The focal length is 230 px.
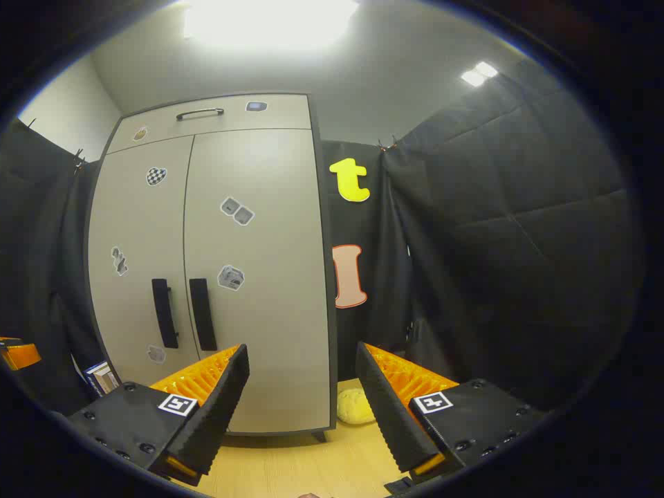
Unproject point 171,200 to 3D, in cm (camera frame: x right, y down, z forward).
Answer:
(-31.6, -11.3, 35.0)

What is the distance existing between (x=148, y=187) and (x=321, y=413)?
720 mm

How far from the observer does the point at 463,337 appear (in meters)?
0.740

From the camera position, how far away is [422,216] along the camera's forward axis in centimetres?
96.5

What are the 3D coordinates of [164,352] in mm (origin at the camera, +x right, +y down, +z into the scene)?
(-354, 258, 332)

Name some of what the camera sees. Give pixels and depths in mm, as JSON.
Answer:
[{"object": "bar handle", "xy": [200, 113], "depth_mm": 363}, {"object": "tall pale grey shoe cabinet", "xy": [245, 291], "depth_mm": 369}]

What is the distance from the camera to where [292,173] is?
1.351 feet

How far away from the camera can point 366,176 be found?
1178 mm

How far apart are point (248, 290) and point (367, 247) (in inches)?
31.37

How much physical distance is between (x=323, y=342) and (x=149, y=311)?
381 mm

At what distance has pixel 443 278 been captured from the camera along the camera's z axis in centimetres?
87.2

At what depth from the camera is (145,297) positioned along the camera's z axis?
0.333 metres

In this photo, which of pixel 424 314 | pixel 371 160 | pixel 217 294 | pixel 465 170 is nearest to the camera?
pixel 217 294

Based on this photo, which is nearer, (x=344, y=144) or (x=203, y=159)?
(x=203, y=159)

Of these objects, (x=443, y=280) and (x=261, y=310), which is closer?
(x=261, y=310)

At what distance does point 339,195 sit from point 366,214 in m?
0.177

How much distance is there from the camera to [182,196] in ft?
1.168

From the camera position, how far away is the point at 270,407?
367 millimetres
